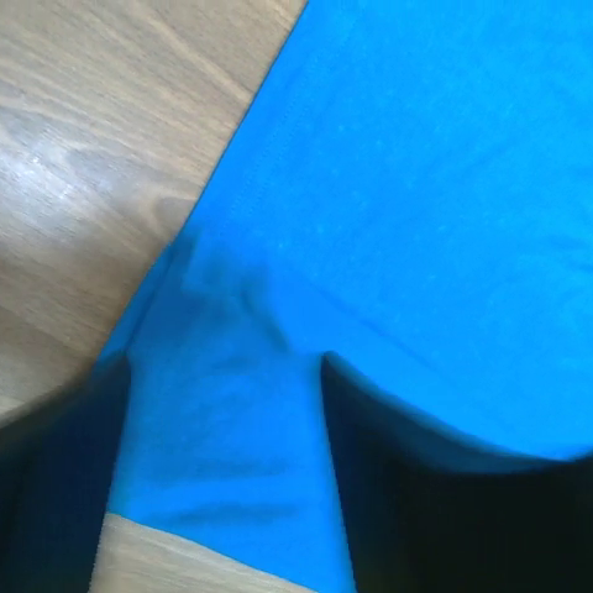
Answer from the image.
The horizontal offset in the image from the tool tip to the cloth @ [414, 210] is 82 millimeters to the right.
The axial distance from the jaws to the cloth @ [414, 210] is 87 millimeters.
